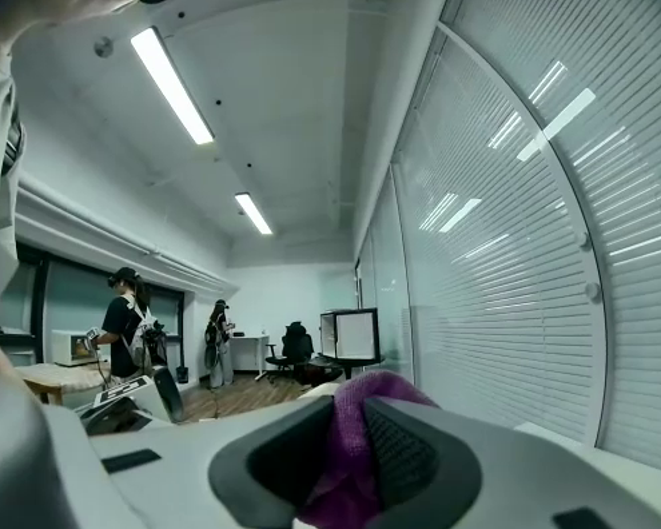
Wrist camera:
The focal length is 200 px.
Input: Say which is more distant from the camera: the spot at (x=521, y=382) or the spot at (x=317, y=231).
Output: That would be the spot at (x=317, y=231).
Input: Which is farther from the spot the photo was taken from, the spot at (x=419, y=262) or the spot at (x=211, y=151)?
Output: The spot at (x=211, y=151).
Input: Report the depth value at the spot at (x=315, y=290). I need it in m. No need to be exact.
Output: About 4.6 metres from the camera.
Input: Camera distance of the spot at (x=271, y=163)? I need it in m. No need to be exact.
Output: Looks like 3.0 metres.
